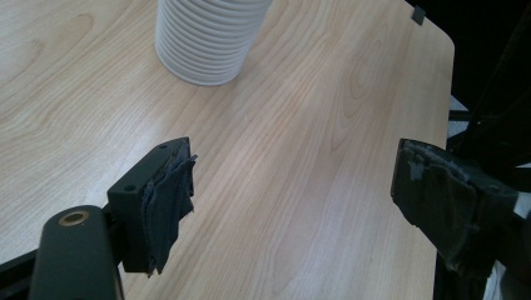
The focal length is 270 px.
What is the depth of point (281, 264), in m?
0.183
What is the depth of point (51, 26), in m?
0.191
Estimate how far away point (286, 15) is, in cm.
30.0
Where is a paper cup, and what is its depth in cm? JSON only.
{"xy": [207, 28], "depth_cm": 17.0}
